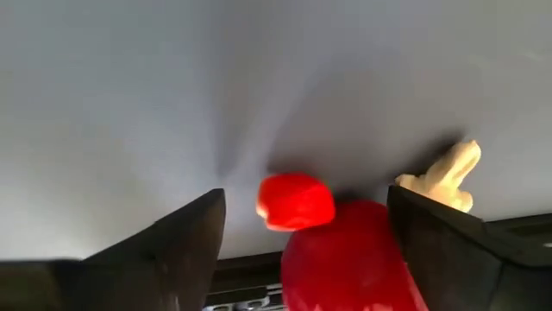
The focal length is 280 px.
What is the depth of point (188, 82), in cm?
7.4
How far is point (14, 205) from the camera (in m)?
0.104
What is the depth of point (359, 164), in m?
0.112
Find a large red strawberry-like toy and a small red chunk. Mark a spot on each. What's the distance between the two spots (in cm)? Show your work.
Large red strawberry-like toy: pixel (353, 253), depth ≈ 10.1 cm
Small red chunk: pixel (296, 201), depth ≈ 9.9 cm
Gap in the image plane ≈ 2.8 cm
Depth gap = 10.1 − 9.9 = 0.2 cm
Distance = √(gap in the image plane² + depth gap²) = √(2.8² + 0.2²) = 2.8 cm
